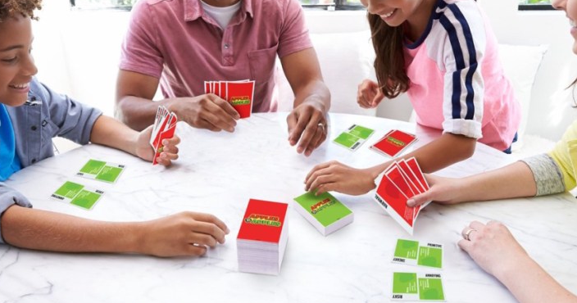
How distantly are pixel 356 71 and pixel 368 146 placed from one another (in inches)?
52.4

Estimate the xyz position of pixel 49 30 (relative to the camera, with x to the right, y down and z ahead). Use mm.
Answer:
(-1718, -870, 3568)

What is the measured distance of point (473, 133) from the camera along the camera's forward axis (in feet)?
4.40

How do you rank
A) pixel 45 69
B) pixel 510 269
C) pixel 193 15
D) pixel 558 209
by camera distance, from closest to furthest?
pixel 510 269 → pixel 558 209 → pixel 193 15 → pixel 45 69

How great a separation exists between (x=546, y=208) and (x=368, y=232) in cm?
45

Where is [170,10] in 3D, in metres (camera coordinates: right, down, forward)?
(-0.48, -0.57, 1.99)

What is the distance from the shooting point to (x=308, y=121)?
5.20 feet

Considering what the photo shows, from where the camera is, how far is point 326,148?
1562mm

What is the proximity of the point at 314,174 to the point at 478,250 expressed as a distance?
1.41 ft

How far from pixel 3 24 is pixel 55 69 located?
2.52 meters

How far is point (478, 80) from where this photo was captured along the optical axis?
4.42 ft

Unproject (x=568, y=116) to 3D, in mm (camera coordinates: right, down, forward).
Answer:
(1550, -194, 2755)

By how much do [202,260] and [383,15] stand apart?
0.90 meters

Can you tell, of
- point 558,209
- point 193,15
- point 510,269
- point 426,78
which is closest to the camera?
point 510,269

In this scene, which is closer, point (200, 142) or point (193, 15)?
point (200, 142)

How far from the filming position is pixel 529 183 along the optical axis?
4.05ft

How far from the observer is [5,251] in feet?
3.64

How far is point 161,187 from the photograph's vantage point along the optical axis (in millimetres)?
1354

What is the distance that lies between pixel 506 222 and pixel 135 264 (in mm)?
840

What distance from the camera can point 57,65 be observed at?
366 cm

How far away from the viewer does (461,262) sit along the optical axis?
104 cm

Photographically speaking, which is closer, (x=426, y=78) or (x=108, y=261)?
(x=108, y=261)

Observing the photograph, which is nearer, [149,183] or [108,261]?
[108,261]
